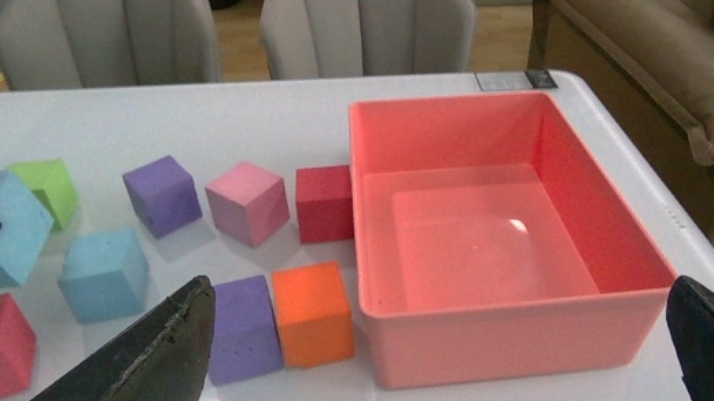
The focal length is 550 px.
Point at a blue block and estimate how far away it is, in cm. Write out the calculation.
Pixel: (103, 282)
Endpoints: (60, 284), (147, 267)
Span in the image = √((147 - 60)² + (284 - 267)²) = 89 px
Real span ≈ 8.2 cm
Distance from the camera = focal length × real span / span in the image = 550 × 8.2 / 89 = 50.7 cm
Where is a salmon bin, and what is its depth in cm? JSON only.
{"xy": [507, 264], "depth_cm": 56.4}
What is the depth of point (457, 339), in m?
0.41
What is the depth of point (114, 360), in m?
0.07
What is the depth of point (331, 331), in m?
0.45
